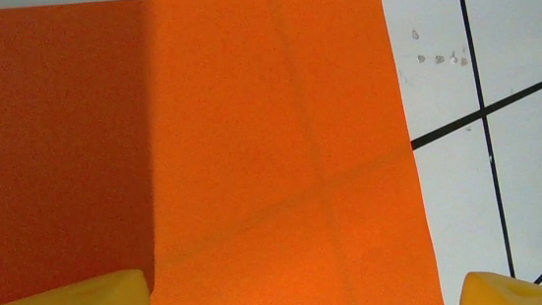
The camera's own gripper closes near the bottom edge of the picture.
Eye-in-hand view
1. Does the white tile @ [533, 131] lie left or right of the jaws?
Pretty sure it's right.
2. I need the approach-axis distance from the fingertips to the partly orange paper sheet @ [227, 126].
Approximately 3.2 cm.
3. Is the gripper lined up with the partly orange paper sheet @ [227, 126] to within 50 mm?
Yep
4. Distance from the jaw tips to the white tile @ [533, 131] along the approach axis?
12.2 cm forward.
